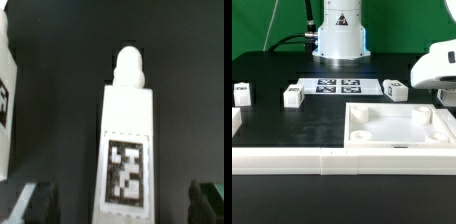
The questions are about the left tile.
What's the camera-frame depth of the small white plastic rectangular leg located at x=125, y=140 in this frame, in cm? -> Roughly 9.0 cm
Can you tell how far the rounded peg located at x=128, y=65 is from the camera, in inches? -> Roughly 4.5 in
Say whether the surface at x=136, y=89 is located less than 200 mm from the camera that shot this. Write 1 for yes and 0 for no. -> 1
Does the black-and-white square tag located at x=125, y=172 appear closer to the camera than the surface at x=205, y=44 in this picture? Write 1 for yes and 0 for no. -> 1
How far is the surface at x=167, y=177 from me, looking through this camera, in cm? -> Roughly 11.4 cm
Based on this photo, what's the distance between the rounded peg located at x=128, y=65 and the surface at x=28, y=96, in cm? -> Roughly 9.0 cm
